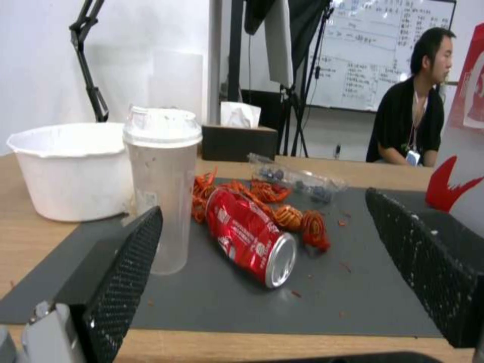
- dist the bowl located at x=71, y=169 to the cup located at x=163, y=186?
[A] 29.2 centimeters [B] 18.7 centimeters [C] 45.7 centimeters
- B
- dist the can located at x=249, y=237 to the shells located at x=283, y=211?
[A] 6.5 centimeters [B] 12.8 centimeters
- B
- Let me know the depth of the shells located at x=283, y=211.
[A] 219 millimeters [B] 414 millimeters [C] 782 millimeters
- B
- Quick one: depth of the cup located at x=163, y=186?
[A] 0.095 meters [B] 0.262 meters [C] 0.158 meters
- B
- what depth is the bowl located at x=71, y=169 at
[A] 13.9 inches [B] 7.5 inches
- A
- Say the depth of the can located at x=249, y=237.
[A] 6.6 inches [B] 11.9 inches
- B
